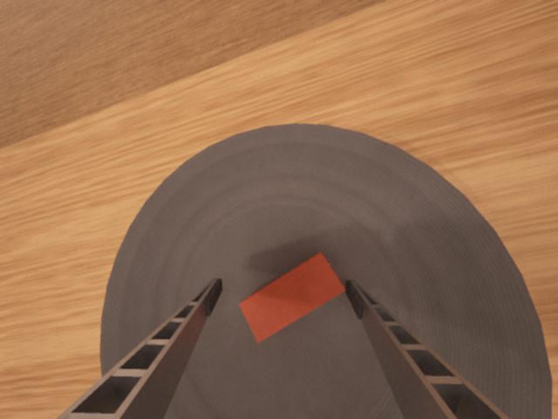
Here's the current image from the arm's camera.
**Question:** Is the gripper's aim off the plate at <364, 236> by no more than 3 cm?
**Answer:** No

**Question:** Is the gripper's aim off the spot at pixel <261, 272> by no more than 3 cm?
**Answer:** Yes

**Question:** What's the image-vertical offset of the spot at pixel <321, 29> from the gripper's line in the wrist camera?
**Answer:** Up by 18.1 cm

**Question:** How far should the end effector advance along its axis to be level with the plate at <364, 236>?
**Answer:** 1.6 cm

**Question:** Question for the scene: gripper goes 4.3 cm ahead in its facing direction — is the spot at pixel <261, 272> still beyond it?
**Answer:** No

**Question:** How far forward along the tool axis does the spot at pixel <321, 29> sit relative to the gripper's fingertips?
**Answer:** 9.3 cm

**Question:** How far above or below the gripper's pointing line is the block at <291, 297> in the wrist camera image?
**Answer:** Down by 0.4 cm

**Question:** My fingers need to get to the spot at pixel <224, 103>. Left or right, up or down, forward or back, by how much each?
**Answer:** Left by 5.3 cm / up by 12.2 cm / forward by 8.5 cm

